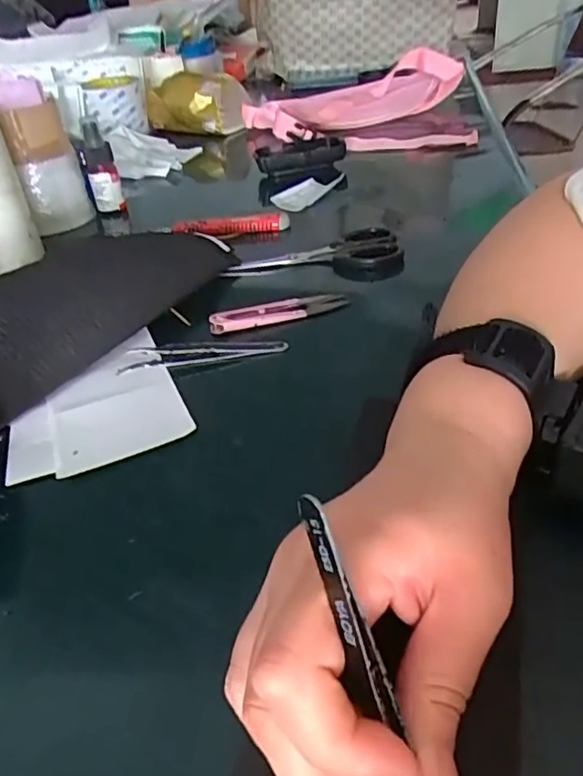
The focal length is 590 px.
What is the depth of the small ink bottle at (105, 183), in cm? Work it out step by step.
Endpoints: (88, 116), (118, 235)
Physical span ≈ 13.5 cm
Span in the image = sqrt((118 - 88)^2 + (235 - 116)^2) = 123 px
Distance = focal length * physical span / span in the image = 590 * 13.5 / 123 = 64.8 cm
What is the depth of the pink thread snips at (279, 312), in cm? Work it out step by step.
Endpoints: (209, 326), (348, 299)
Physical span ≈ 10.4 cm
Span in the image = sqrt((348 - 209)^2 + (326 - 299)^2) = 142 px
Distance = focal length * physical span / span in the image = 590 * 10.4 / 142 = 43.2 cm
